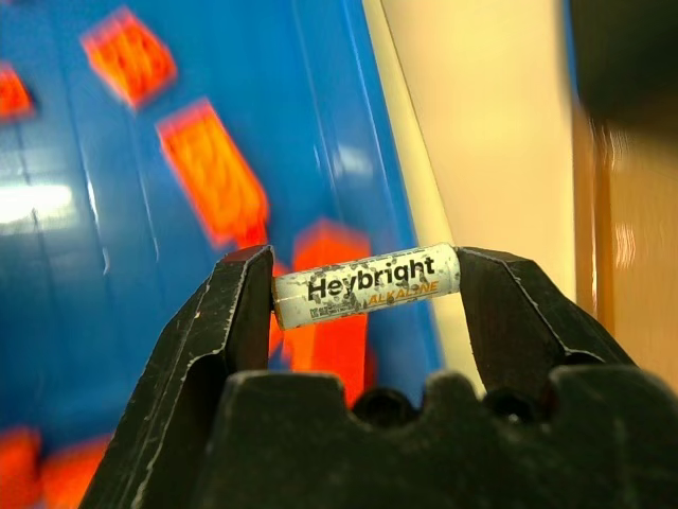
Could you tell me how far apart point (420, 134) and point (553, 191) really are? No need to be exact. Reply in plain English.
~11 centimeters
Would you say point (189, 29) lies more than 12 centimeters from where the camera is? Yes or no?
yes
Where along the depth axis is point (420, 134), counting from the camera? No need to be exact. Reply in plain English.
It's 25 centimeters away.
